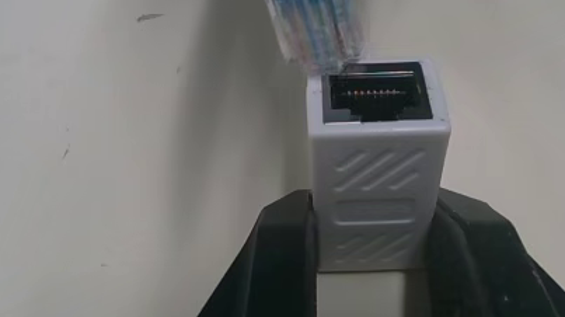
required jaw opening for the tiny white boxy plastic coupler at (377, 163) - 19 mm
the tiny white boxy plastic coupler at (377, 163) major axis length - 35 mm
viewer distance to the tiny white boxy plastic coupler at (377, 163) - 81 mm
